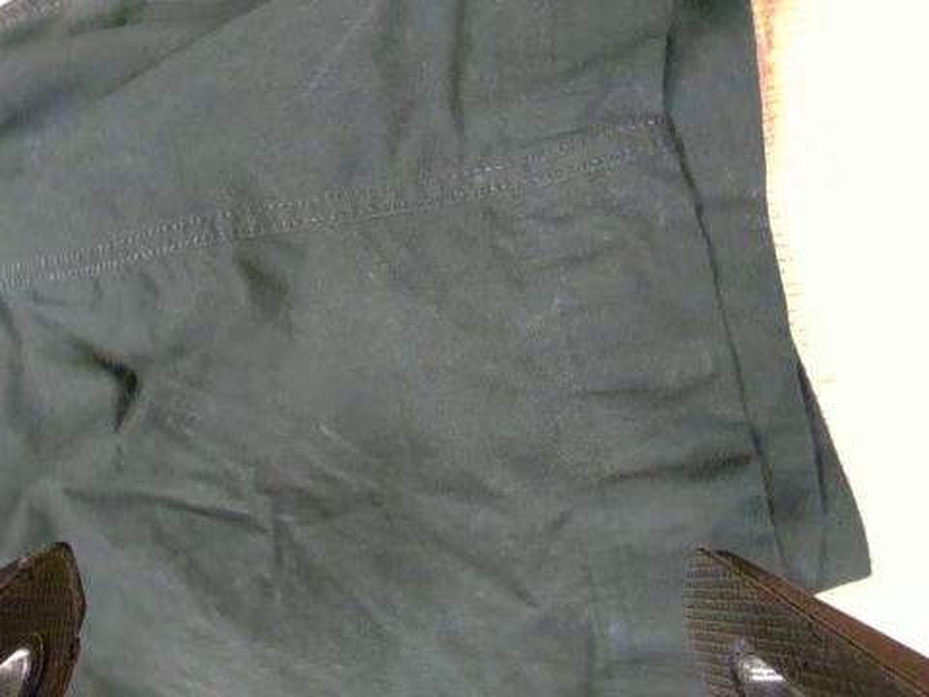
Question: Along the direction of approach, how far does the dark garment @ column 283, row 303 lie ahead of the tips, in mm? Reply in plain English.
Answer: Along the tool axis, the dark garment @ column 283, row 303 sits beyond the tool tip by 143 millimetres.

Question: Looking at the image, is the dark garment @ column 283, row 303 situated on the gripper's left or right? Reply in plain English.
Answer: With the gripper as reference, the dark garment @ column 283, row 303 sits to the left.

